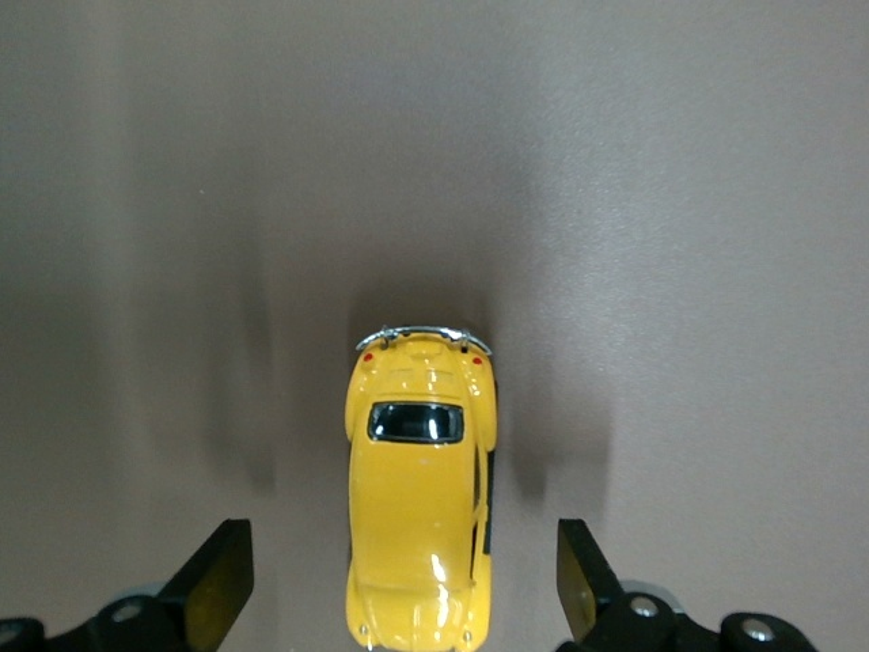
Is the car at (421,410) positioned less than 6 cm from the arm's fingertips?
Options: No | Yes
Yes
